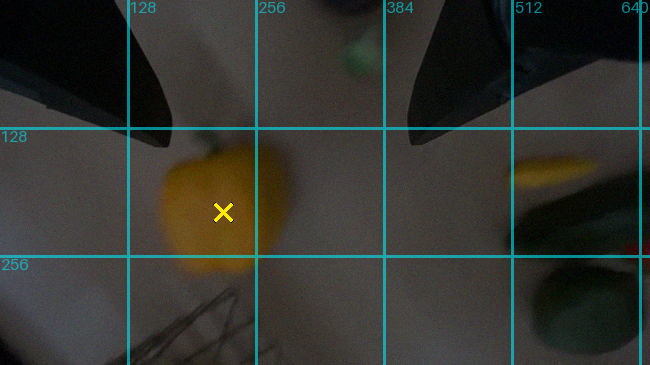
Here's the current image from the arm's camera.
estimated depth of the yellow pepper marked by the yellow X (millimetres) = 184
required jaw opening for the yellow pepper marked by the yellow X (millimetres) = 79
